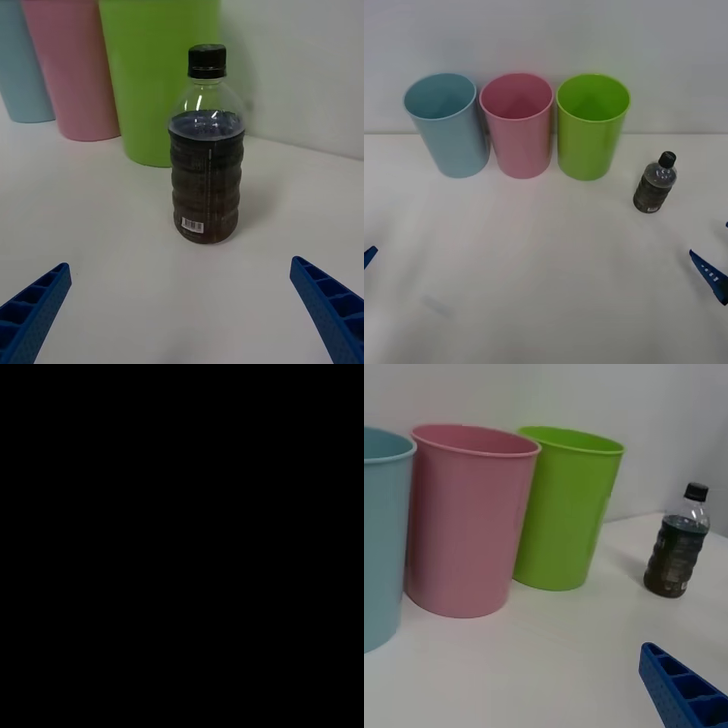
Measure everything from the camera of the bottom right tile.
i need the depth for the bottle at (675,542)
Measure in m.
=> 0.609 m.
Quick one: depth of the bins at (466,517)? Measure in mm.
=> 458 mm.
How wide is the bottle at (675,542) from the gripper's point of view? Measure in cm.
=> 6.7 cm.
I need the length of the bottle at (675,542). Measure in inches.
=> 7.3 in.
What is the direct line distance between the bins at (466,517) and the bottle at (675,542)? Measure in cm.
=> 34.0 cm.
